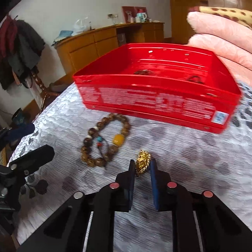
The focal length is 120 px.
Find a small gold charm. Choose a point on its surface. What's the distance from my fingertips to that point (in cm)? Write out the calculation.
Where the fingertips would meet: at (143, 164), depth ≈ 12.9 cm
Small gold charm: at (142, 162), depth ≈ 12.5 cm
Ahead = object depth - fingertip depth = 12.5 - 12.9 = -0.4 cm
Right of the fingertips ≈ -0.1 cm
Down from the fingertips ≈ -0.4 cm
Straight-line distance = √(ahead² + right² + down²) = √((-0.4)² + (-0.1)² + (-0.4)²) = 0.6 cm
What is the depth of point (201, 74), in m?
0.262
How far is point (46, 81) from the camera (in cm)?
118.5
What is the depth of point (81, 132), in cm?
16.6
